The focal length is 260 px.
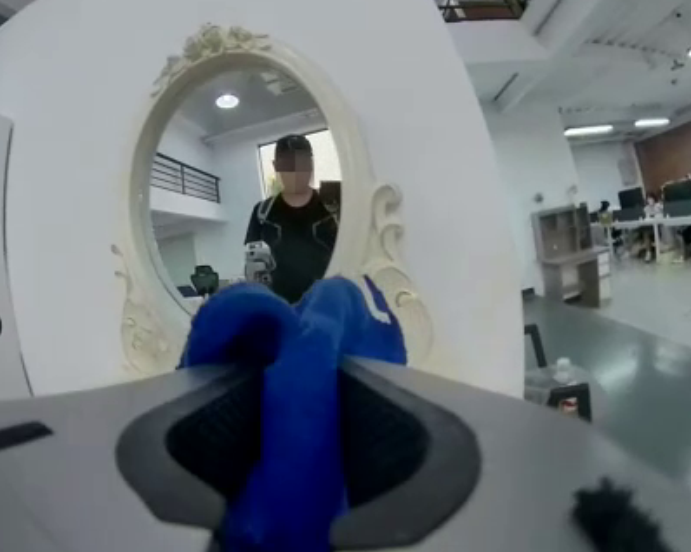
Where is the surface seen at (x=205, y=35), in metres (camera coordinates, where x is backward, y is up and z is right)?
(-0.351, 0.493, -0.280)

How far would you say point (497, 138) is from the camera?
9.538 feet

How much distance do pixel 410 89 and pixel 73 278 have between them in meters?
0.993

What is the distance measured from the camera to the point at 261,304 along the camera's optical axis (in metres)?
0.098

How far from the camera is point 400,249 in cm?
42.1

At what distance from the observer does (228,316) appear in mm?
97

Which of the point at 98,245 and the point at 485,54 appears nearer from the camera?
the point at 98,245

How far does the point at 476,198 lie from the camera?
422 mm

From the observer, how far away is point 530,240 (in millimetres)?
3059

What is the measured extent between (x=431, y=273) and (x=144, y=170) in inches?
24.77

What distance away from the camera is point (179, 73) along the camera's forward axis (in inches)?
15.19

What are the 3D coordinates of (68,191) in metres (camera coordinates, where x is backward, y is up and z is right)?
(-0.495, 0.215, -0.819)

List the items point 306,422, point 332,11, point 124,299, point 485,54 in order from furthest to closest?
1. point 485,54
2. point 124,299
3. point 332,11
4. point 306,422

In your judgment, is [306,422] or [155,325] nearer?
[306,422]

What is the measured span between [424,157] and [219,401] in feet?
1.466

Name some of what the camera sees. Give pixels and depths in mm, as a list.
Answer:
- blue cloth (294, 441): 97 mm

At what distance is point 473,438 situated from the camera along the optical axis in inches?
2.26

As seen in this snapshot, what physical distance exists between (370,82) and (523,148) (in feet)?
11.949
